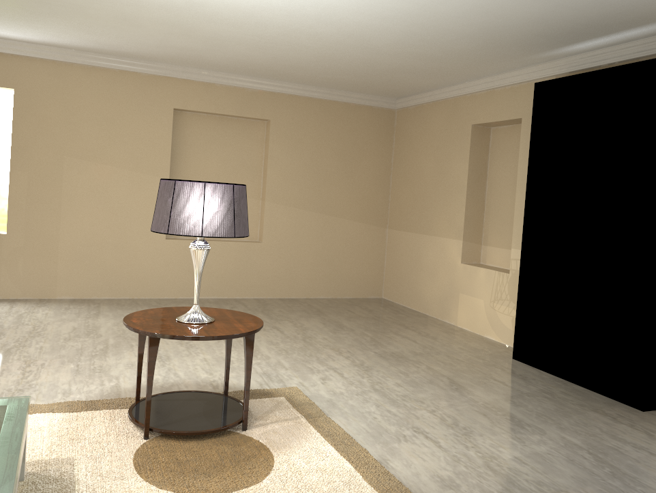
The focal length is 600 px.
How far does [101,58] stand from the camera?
573 centimetres

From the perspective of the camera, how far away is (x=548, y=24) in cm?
383

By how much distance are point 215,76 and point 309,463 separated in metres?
4.57

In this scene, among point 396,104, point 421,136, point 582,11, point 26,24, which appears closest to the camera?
point 582,11

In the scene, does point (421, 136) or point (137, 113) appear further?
point (421, 136)

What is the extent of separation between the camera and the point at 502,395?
3.81 m

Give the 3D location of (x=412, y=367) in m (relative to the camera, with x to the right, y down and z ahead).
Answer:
(0.60, 0.85, 4.32)

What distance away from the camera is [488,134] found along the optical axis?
5.82 metres

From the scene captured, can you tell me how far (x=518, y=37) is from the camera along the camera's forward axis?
4155 millimetres

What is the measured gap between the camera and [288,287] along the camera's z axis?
6767mm

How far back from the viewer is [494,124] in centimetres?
562

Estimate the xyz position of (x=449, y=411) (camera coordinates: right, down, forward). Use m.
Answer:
(0.68, 0.93, 3.46)

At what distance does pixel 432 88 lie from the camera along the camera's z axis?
246 inches

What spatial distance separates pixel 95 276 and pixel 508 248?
397 centimetres

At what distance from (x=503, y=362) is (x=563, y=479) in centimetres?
197

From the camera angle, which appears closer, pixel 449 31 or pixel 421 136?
pixel 449 31

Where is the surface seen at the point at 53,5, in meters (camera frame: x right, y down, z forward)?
(-1.95, -1.70, 4.21)

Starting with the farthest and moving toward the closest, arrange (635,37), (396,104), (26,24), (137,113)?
(396,104) → (137,113) → (26,24) → (635,37)

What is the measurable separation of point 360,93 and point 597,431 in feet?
15.1

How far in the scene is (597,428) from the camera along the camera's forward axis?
3354 mm

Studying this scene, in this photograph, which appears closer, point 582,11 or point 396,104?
point 582,11

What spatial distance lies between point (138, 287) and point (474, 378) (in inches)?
140

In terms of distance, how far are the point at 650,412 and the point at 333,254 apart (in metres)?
3.86
